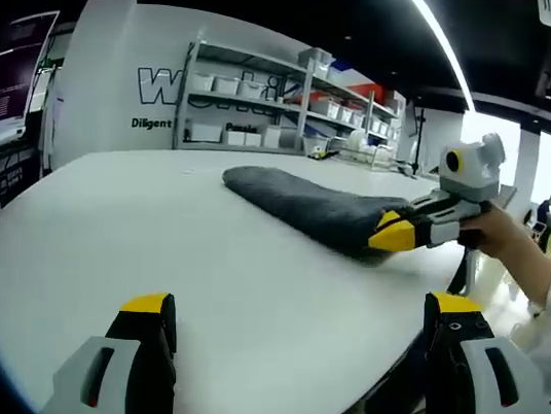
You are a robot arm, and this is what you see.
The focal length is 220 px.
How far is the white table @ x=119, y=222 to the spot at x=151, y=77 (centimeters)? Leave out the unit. 269.6
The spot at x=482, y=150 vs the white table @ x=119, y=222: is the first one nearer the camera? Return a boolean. true
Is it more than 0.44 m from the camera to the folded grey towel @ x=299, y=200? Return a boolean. false
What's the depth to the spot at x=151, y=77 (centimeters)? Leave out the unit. 198.1
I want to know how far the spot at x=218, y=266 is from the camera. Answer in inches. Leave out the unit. 7.6
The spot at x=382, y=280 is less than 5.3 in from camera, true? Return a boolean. false
